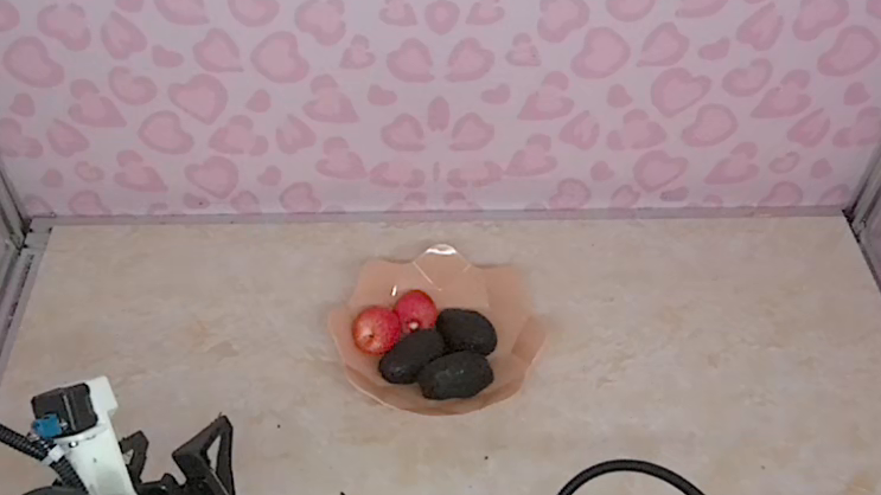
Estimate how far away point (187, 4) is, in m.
1.025
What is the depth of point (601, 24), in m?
1.046
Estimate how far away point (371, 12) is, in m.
1.039
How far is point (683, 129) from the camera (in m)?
1.164
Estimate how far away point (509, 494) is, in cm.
97.0
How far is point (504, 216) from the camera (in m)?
1.248
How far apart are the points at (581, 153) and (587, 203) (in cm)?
9.7
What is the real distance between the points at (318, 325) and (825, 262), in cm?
68.5
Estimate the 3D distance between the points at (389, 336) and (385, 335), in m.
0.004
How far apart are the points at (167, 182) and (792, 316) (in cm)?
84.6
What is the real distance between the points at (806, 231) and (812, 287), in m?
0.098
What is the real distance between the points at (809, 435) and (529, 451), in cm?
32.3
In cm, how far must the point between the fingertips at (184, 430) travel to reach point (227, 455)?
5.6
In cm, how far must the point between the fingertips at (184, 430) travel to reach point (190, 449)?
9.6
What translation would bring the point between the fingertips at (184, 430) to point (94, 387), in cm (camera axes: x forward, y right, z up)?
-10.2, -3.8, 4.5
